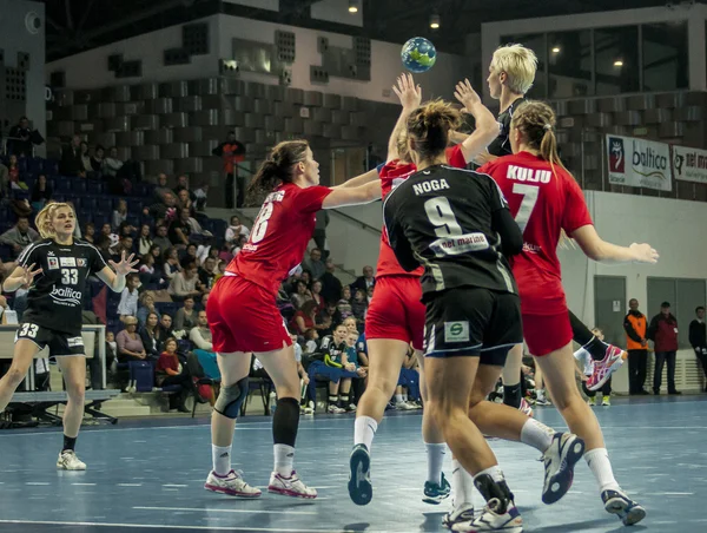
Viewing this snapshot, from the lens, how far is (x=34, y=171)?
24219 mm

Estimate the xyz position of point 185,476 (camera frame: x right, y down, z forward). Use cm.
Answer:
(-120, 151, 871)

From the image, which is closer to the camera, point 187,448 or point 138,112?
point 187,448

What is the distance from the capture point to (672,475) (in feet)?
26.1

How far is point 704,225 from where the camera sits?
28.0 metres

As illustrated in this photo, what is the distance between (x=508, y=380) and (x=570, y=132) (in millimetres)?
20039

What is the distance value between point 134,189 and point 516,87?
19571 mm

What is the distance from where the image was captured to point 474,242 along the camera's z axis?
17.8 ft

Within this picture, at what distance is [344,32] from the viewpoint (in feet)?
109

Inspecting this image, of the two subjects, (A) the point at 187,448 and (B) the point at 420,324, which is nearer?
(B) the point at 420,324

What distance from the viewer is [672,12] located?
33.5 m

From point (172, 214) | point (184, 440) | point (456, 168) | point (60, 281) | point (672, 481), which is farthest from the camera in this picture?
point (172, 214)

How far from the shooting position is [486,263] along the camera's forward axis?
17.9ft

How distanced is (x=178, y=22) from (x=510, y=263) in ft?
85.7

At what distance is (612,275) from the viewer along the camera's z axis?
26281 mm

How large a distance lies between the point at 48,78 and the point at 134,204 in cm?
883

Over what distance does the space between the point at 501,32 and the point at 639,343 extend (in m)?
13.3

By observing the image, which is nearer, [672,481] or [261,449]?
[672,481]

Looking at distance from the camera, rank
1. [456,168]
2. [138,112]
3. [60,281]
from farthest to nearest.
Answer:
[138,112], [60,281], [456,168]

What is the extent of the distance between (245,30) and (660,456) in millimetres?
23056

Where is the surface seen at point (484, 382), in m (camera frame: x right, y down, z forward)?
(0.62, 0.55, 5.75)

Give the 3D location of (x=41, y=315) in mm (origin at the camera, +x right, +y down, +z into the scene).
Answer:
(-2528, 397, 9859)

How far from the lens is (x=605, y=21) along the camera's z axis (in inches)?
1350
